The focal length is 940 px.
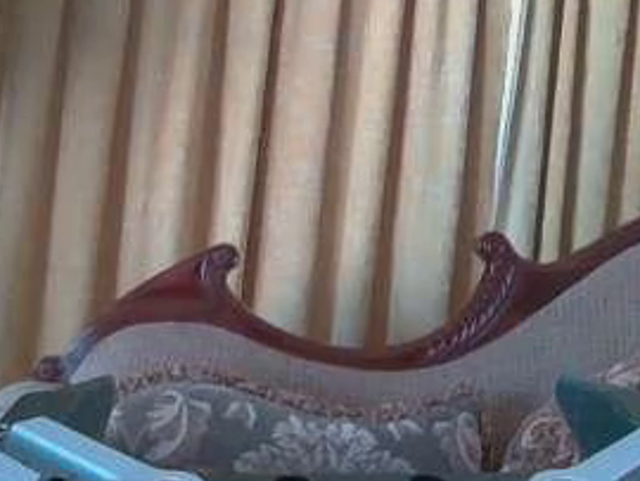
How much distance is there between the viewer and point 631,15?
2.524 metres

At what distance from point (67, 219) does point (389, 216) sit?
83.6cm

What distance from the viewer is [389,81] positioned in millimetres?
2429

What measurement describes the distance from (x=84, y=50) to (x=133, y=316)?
0.846 m

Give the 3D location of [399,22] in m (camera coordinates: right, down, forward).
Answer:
(0.207, -0.572, 2.423)

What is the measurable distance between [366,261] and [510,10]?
30.13 inches

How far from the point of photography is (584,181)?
2.540 meters

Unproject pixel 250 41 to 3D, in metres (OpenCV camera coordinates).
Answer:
(-0.181, -0.517, 2.388)

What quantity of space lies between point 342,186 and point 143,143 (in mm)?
528

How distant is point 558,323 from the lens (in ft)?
6.362

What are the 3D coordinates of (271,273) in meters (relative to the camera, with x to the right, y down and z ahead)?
(-0.127, 0.084, 2.430)

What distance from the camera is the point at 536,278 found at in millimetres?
1974

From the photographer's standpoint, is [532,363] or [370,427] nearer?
[370,427]

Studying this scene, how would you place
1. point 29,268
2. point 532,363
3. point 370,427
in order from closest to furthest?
point 370,427 → point 532,363 → point 29,268

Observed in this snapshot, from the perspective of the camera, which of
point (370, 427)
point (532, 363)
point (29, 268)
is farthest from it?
point (29, 268)

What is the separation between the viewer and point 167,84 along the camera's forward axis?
2.381 metres

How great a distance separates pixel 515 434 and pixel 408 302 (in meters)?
0.749

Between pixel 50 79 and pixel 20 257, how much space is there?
465 mm

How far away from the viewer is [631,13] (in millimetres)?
2524

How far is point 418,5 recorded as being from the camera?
7.952 ft

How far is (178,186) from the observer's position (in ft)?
7.854
